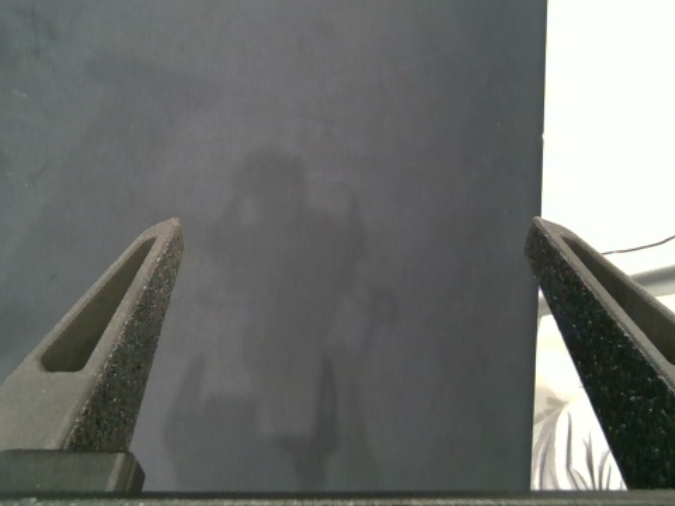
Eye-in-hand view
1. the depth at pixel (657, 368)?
3.1 in
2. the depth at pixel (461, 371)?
16.2 in
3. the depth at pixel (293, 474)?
13.8 in
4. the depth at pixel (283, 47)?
17.3 in
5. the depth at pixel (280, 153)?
16.2 in
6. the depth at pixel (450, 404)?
15.8 in
